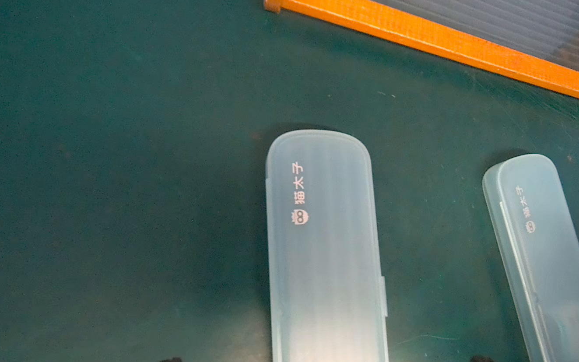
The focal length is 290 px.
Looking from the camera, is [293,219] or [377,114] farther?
[377,114]

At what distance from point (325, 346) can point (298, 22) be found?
212 mm

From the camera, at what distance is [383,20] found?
0.213m

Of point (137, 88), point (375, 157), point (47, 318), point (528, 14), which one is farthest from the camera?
point (528, 14)

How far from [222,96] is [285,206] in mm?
81

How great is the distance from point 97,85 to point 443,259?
0.257 meters

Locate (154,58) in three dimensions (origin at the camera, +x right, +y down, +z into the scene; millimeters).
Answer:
(-83, -72, 201)

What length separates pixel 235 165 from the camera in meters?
0.198

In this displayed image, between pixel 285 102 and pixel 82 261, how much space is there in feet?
0.484

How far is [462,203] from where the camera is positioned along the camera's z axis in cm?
22.6

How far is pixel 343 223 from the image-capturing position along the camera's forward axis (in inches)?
7.56

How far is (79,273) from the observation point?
173mm

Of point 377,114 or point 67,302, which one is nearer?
point 67,302

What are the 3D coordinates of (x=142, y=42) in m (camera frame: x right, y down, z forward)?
(-0.090, -0.081, 0.202)

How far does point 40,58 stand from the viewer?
0.625 ft

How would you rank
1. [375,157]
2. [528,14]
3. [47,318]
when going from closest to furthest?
[47,318], [375,157], [528,14]

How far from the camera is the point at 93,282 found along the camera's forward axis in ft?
0.567

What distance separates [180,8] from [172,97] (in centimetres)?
5.9

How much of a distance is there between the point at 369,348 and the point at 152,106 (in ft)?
0.648

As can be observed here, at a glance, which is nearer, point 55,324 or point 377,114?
point 55,324

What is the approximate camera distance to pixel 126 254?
0.584ft

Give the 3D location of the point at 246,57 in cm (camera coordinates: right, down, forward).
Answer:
(-2.8, -7.9, 21.2)

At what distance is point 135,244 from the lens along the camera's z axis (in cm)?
18.0
